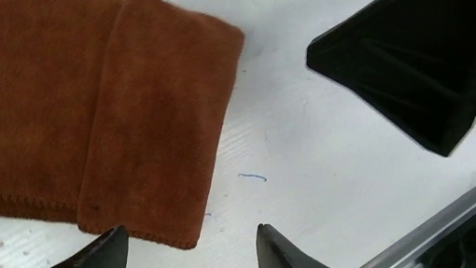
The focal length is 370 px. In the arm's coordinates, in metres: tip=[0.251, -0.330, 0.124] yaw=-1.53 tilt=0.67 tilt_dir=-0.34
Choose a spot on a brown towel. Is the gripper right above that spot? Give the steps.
Brown towel: pixel (69, 96)
Spot straight below the gripper: (160, 181)
Error right in the picture ≈ -0.050 m
Error up in the picture ≈ 0.051 m
Picture right, in the arm's axes = (cos(yaw), sin(yaw)) = (cos(-1.53), sin(-1.53)) = (0.041, -0.999)
Picture up, in the arm's axes = (-sin(yaw), cos(yaw)) = (0.999, 0.041)
Move = error right × picture right + error up × picture up = -0.050 × (0.041, -0.999) + 0.051 × (0.999, 0.041) = (0.049, 0.052) m
Target = tip + move = (0.251, -0.330) + (0.049, 0.052) = (0.300, -0.278) m
Distance to move = √(0.049² + 0.052²) = 0.071 m
Lined up (within 0.02 m)? 0.071 ≥ 0.02, so no
